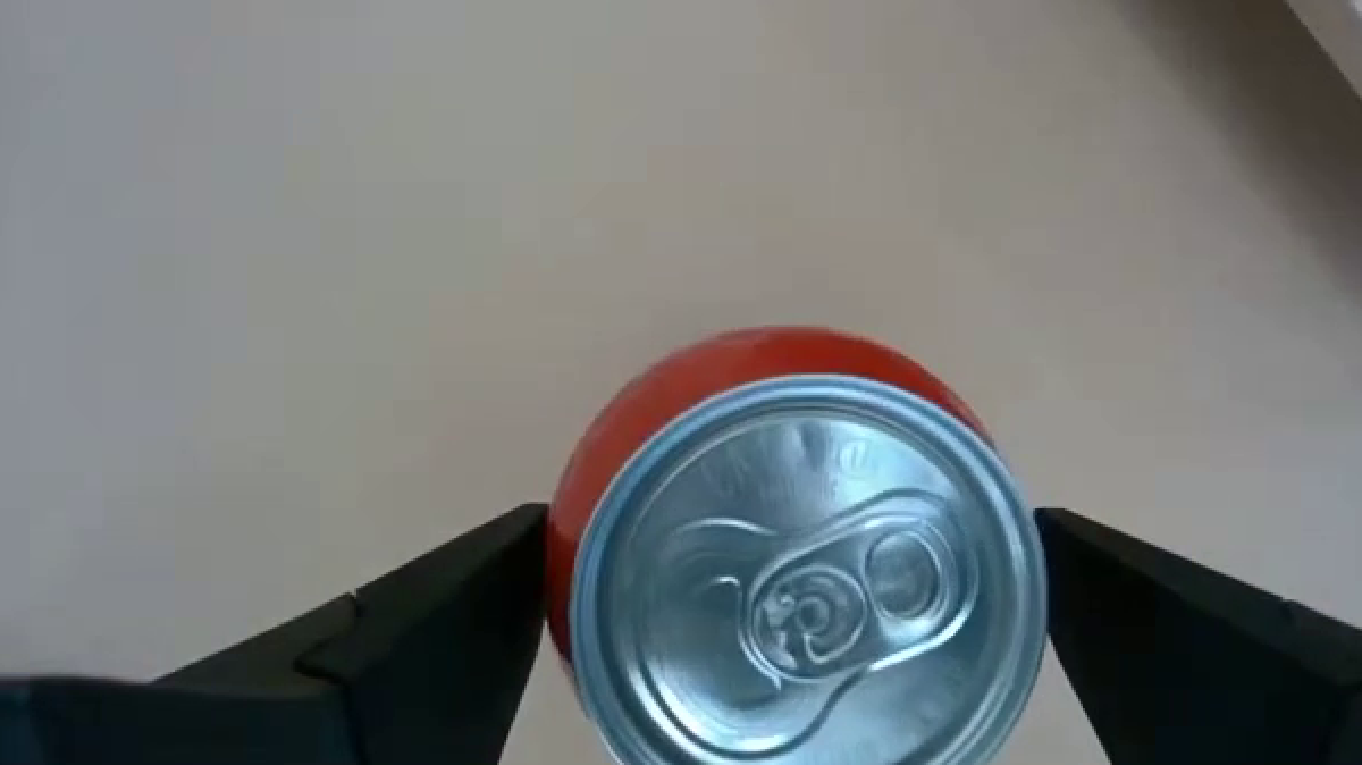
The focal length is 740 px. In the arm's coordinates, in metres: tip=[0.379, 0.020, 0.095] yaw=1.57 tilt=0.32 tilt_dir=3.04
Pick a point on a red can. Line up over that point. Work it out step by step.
Red can: at (786, 602)
Spot straight below the gripper: (799, 536)
Gap right in the picture ≈ -0.004 m
Gap up in the picture ≈ -0.004 m
Picture right, in the arm's axes = (cos(yaw), sin(yaw)) = (cos(1.57), sin(1.57)) = (0.001, 1.000)
Picture up, in the arm's axes = (-sin(yaw), cos(yaw)) = (-1.000, 0.001)
Move = gap right × picture right + gap up × picture up = -0.004 × (0.001, 1.000) + (-0.004) × (-1.000, 0.001) = (0.004, -0.004) m
Goal = tip + move = (0.379, 0.020) + (0.004, -0.004) = (0.383, 0.016) m
Length of the move = √(0.004² + (-0.004)²) = 0.006 m
Lined up to begin with (within 0.02 m)? 0.006 < 0.02, so yes
